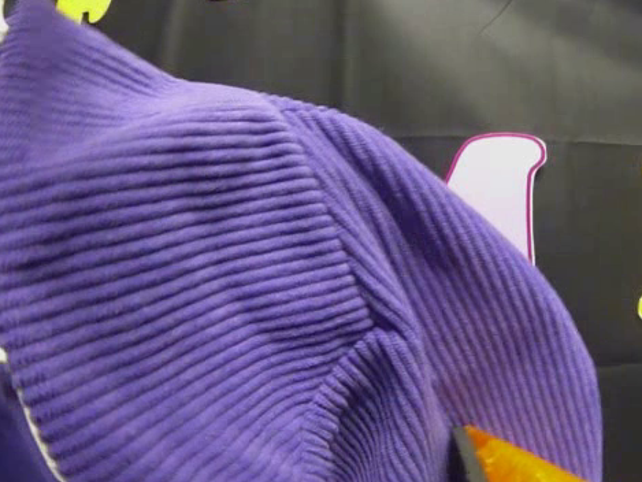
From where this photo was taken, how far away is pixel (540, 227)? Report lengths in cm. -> 52.1 centimeters
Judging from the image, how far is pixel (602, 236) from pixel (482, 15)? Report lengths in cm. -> 40.8 centimeters
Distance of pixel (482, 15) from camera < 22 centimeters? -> nope
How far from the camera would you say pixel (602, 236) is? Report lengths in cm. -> 49.7 centimeters
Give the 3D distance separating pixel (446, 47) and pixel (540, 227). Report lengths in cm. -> 32.2 centimeters
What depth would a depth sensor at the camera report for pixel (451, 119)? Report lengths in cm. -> 55.4 centimeters
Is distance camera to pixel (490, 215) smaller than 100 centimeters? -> yep
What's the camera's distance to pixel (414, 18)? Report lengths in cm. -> 57.0 centimeters
